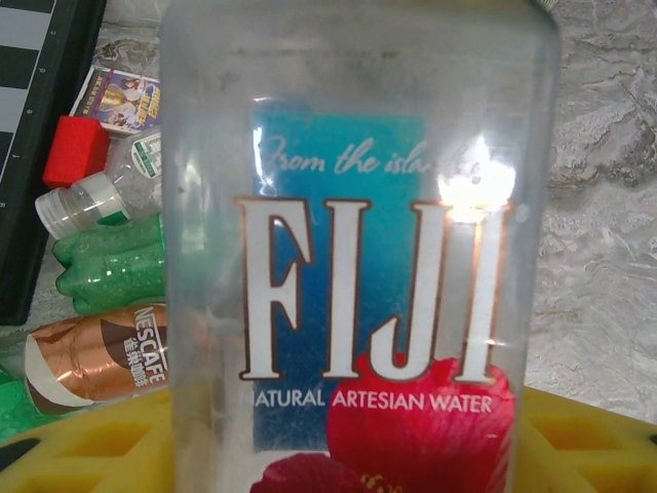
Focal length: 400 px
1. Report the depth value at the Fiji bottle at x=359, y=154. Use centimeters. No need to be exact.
I'd say 5 cm.
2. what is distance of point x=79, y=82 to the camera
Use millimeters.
The depth is 355 mm.
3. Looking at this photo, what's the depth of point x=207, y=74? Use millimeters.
Close to 54 mm.
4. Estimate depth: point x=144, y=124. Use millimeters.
I'd estimate 345 mm.
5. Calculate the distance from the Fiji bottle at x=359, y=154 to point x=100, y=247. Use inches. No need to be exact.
It's about 11 in.
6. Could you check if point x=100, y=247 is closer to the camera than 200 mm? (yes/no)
no
